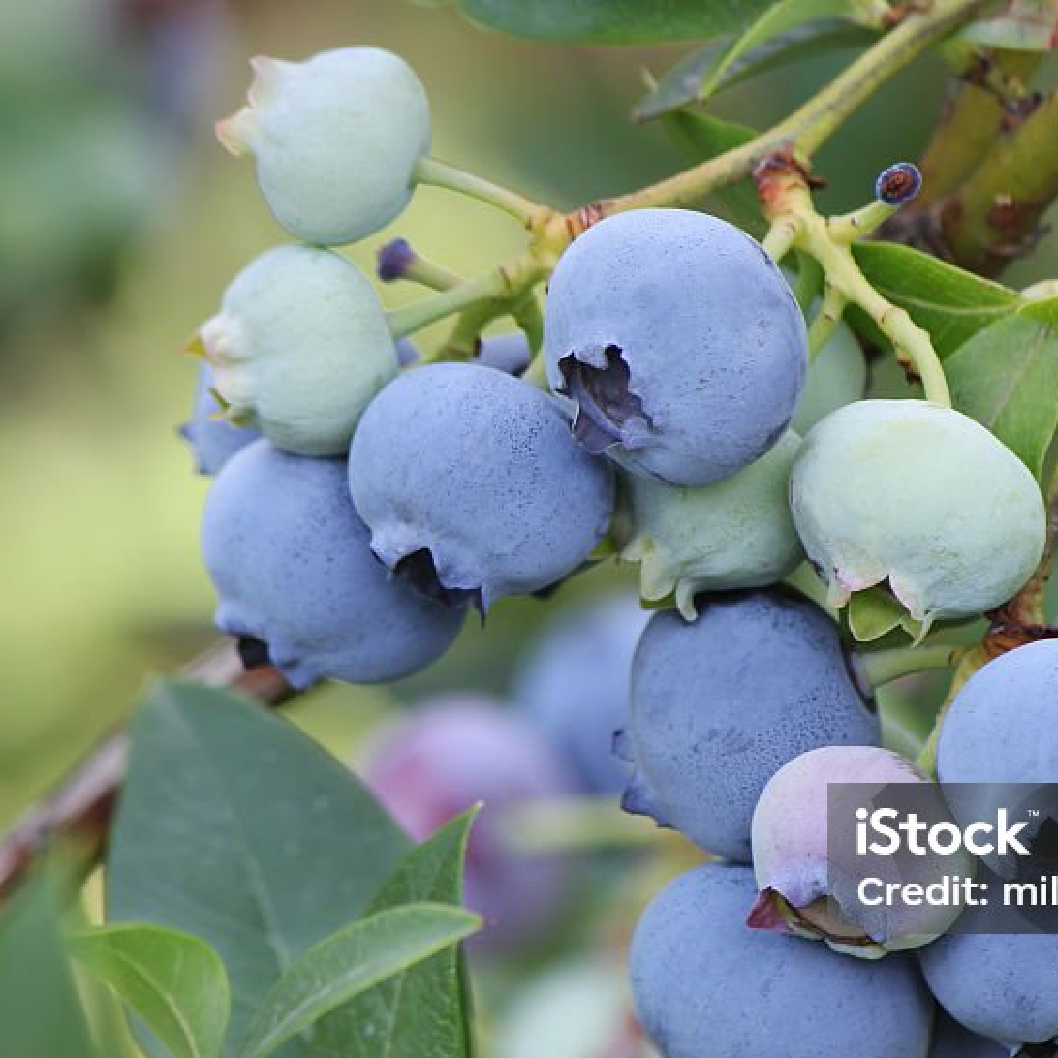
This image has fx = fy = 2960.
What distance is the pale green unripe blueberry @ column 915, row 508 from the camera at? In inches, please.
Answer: 5.9
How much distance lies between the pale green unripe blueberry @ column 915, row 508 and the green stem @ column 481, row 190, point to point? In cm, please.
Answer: 3.7
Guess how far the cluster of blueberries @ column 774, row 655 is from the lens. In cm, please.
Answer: 16.0
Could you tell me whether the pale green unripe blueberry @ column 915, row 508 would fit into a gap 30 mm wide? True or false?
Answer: True
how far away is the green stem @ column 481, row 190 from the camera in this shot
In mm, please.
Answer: 171
